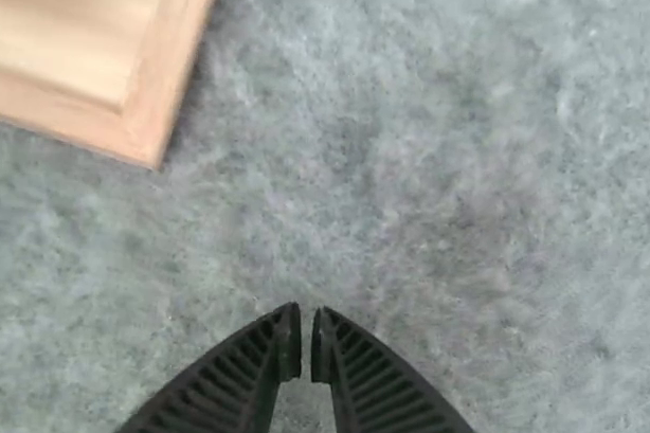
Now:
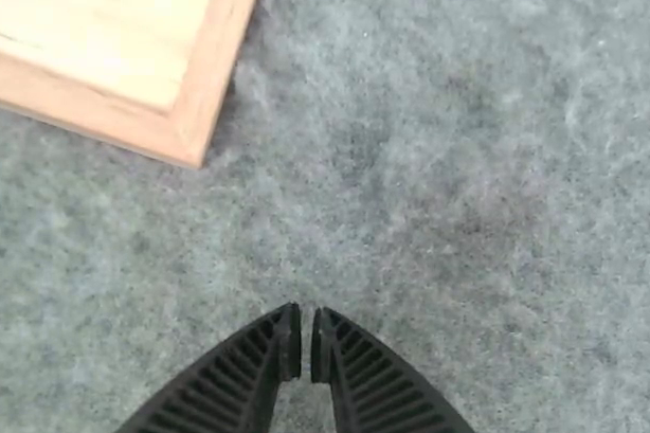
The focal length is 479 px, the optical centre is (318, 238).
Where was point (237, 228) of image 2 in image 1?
[228, 225]
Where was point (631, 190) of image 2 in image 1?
[626, 180]
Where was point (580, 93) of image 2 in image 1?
[573, 84]
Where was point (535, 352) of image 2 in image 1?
[531, 346]
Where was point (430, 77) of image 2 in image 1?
[418, 72]
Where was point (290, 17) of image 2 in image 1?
[276, 11]
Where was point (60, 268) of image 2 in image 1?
[52, 268]
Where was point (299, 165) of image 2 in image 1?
[289, 161]
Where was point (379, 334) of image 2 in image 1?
[375, 330]
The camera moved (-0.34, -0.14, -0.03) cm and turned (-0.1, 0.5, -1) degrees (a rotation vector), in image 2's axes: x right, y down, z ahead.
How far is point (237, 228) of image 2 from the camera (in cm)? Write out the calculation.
In image 1: (228, 225)
Lens distortion: small
Without the rotation = (228, 225) rotated by (0.1, -0.5, 1) degrees = (224, 223)
Shift in x = 224 - 237 = -13 px
Pixels from centre = 224 - 318 = -94 px
Depth = (focal length * move right - pixels from centre * move ahead) / shift = (479 * (-0.34) - (-94) * (-0.03)) / (-13) = (-162.86 - 2.82) / (-13) = -165.68 / (-13) = 12.7 cm
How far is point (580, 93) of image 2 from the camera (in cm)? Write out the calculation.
In image 1: (573, 84)
Lens distortion: small
Without the rotation = (573, 84) rotated by (0.1, -0.5, 1) degrees = (570, 88)
Shift in x = 570 - 580 = -10 px
Pixels from centre = 570 - 318 = 252 px
Depth = (focal length * move right - pixels from centre * move ahead) / shift = (479 * (-0.34) - 252 * (-0.03)) / (-10) = (-162.86 - (-7.56)) / (-10) = -155.3 / (-10) = 15.5 cm
